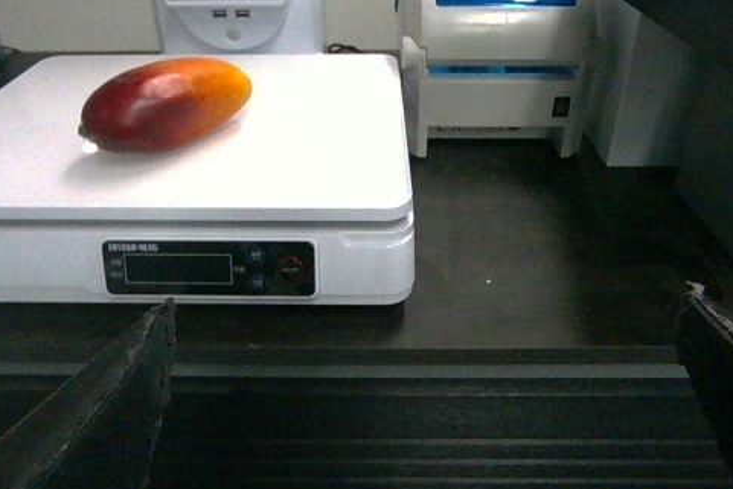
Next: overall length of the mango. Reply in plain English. around 121 millimetres
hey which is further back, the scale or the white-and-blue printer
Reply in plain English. It's the white-and-blue printer.
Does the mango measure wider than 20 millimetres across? Yes
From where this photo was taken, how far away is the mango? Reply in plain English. About 400 millimetres from the camera.
